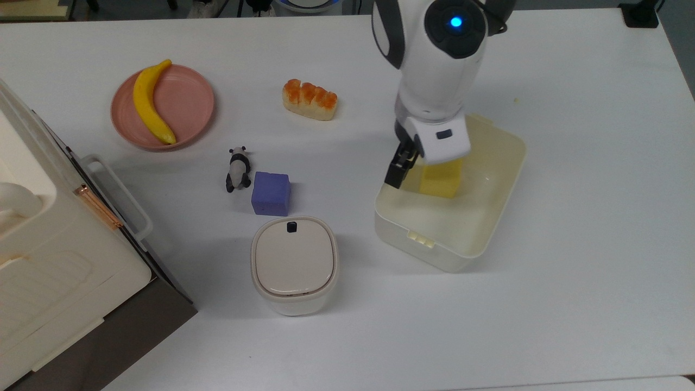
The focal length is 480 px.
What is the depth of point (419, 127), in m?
0.63
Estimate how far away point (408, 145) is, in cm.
71.5
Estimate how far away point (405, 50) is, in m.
0.57
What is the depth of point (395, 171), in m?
0.74
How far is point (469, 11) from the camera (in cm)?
52.2
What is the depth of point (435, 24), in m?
0.52
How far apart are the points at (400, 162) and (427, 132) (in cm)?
10.6
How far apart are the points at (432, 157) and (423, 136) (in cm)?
3.0
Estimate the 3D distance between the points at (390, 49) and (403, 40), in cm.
2.6
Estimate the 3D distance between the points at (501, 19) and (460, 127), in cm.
14.1
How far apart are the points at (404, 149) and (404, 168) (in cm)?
3.0
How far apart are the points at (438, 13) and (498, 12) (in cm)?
12.2
